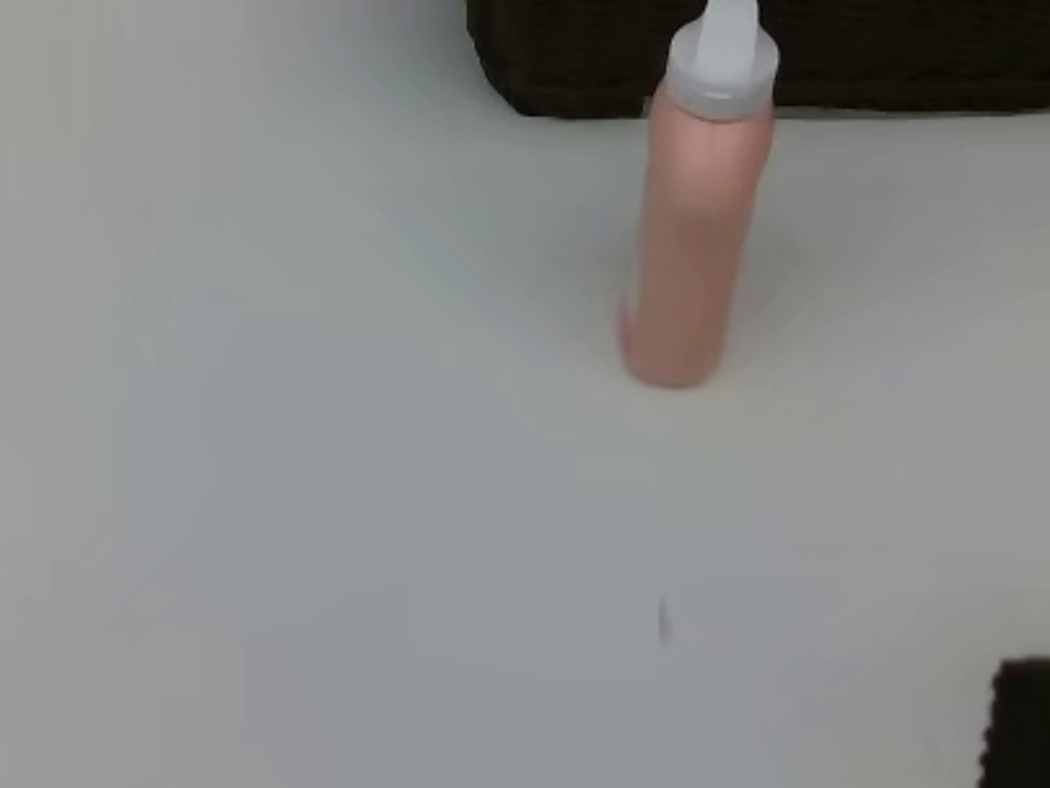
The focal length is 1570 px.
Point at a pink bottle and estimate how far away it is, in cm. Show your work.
Pixel: (701, 198)
Endpoints: (648, 182), (756, 196)
Size in pixels = √((756 - 648)² + (196 - 182)²) = 109 px
True size ≈ 2.8 cm
Depth = focal length · true size / size in pixels = 1570 · 2.8 / 109 = 40.3 cm
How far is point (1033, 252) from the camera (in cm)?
50.3
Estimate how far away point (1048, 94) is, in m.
0.535
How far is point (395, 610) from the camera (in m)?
0.416
